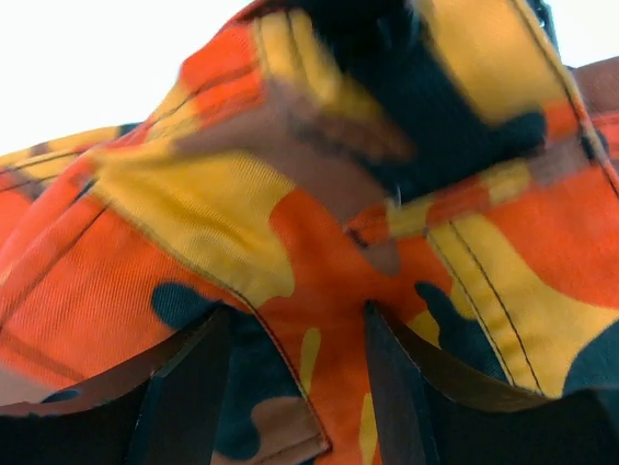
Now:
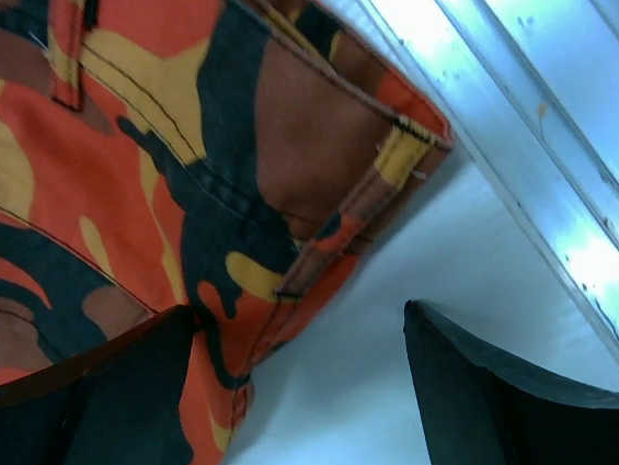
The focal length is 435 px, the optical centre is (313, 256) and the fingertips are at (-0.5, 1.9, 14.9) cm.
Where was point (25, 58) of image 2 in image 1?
[342, 184]
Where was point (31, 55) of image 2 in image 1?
[352, 186]
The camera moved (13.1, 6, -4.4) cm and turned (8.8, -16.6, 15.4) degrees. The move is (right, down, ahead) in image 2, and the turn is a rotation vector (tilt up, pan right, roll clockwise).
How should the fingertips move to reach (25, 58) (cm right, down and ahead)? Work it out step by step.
Same point in image 1: (342, 184)
Lens distortion: small
With the camera's turn undone = (342, 184) rotated by (-8.8, 16.6, -15.4) degrees = (459, 226)
Disparity in x = 459 - 25 = 434 px
Pixels from centre = 459 - 313 = 146 px
Depth = (focal length * move right - pixels from centre * move ahead) / disparity = (435 * 13.1 - 146 * (-4.4)) / 434 = (5698.5 - (-642.4)) / 434 = 6340.9 / 434 = 14.6 cm
Right of the camera = (x - centre x) * depth / focal length = (25 - 313) * 14.6 / 435 = -9.7 cm
Down from the camera = (y - centre y) * depth / focal length = (58 - 256) * 14.6 / 435 = -6.6 cm
From the fingertips = (right, down, depth) - fingertips = (-9.7, -6.6, 14.6) - (-0.5, 1.9, 14.9) = (-9.2, -8.5, -0.3) cm
Between the fingers? no
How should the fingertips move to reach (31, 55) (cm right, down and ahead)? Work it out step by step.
Same point in image 1: (352, 186)
Lens distortion: small
With the camera's turn undone = (352, 186) rotated by (-8.8, 16.6, -15.4) degrees = (471, 225)
Disparity in x = 471 - 31 = 440 px
Pixels from centre = 471 - 313 = 158 px
Depth = (focal length * move right - pixels from centre * move ahead) / disparity = (435 * 13.1 - 158 * (-4.4)) / 440 = (5698.5 - (-695.2)) / 440 = 6393.7 / 440 = 14.5 cm
Right of the camera ≈ -9.6 cm
Down from the camera ≈ -6.8 cm
From the fingertips = (right, down, depth) - fingertips = (-9.6, -6.8, 14.5) - (-0.5, 1.9, 14.9) = (-9.1, -8.7, -0.4) cm
Between the fingers? no
